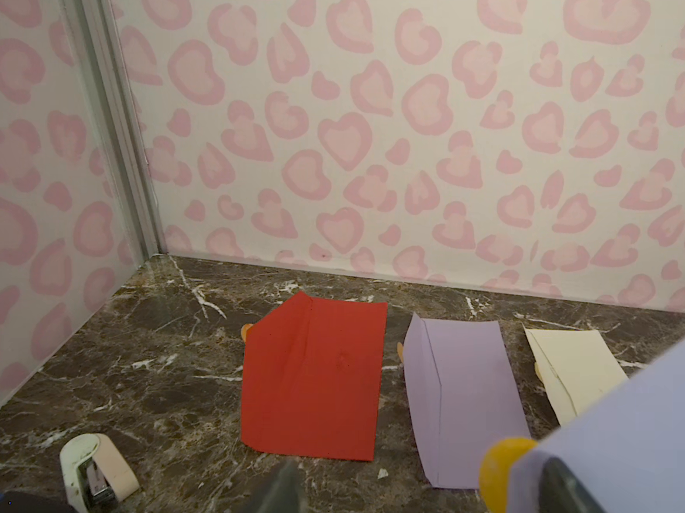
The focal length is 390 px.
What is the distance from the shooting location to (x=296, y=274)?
61.7 cm

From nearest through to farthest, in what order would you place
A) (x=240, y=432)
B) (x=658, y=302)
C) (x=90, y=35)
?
(x=240, y=432) < (x=90, y=35) < (x=658, y=302)

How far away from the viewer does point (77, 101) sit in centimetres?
54.3

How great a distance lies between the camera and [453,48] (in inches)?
18.42

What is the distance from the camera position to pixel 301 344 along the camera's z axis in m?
0.496

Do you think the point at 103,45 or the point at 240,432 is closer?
the point at 240,432

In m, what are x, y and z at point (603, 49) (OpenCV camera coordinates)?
(0.318, -0.238, 0.428)

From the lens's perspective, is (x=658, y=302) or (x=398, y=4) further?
(x=658, y=302)

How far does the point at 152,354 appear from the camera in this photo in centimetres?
49.3

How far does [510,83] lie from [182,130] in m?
0.447

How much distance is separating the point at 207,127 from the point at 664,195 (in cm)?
65.2

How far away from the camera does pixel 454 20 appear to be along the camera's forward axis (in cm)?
45.3

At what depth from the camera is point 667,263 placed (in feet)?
1.760

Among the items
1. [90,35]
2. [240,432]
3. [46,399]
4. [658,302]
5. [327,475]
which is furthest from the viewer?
[658,302]

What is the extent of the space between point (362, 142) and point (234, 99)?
0.174m

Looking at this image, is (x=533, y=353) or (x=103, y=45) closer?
(x=533, y=353)

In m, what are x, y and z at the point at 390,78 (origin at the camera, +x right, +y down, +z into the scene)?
(0.064, -0.214, 0.501)

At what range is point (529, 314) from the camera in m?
0.543

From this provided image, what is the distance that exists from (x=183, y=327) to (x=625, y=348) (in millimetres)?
585

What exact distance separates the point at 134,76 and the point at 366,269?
394 millimetres

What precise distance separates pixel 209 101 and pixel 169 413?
0.365m

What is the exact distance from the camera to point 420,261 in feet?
2.048

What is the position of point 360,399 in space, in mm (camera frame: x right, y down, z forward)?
(22, 146, 432)
